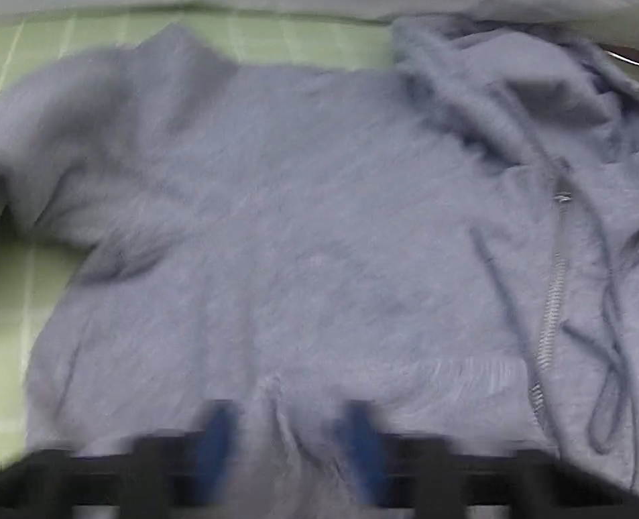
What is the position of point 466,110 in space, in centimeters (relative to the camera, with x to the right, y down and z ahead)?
(8.4, -8.5, 27.1)

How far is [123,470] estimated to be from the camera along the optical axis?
7.9 cm

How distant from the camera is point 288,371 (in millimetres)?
182

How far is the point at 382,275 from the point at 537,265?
8.7 cm

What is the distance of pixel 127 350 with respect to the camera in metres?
0.177

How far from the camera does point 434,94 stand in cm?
27.6

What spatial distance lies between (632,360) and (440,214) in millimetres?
131

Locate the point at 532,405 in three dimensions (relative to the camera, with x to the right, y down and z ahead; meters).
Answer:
(0.095, 0.063, 0.203)

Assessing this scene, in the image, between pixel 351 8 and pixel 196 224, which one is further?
pixel 351 8

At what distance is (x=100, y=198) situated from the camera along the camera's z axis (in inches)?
7.95

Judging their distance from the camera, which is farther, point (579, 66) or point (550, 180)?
point (579, 66)

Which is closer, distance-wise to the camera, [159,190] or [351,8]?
[159,190]

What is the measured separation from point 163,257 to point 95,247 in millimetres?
30

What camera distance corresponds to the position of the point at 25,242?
19.5 cm

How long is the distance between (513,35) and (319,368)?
0.287 metres

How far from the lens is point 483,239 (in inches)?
9.23

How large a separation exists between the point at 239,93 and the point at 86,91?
0.322ft

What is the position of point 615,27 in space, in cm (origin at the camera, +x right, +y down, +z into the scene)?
(28.3, -22.4, 38.1)

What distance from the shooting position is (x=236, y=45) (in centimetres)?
29.8

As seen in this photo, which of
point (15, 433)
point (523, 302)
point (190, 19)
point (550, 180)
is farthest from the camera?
point (190, 19)

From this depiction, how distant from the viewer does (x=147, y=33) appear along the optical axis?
28.8 cm

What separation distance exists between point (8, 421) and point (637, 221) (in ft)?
1.141

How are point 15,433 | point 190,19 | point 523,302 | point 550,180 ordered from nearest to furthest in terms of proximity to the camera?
point 15,433
point 523,302
point 550,180
point 190,19
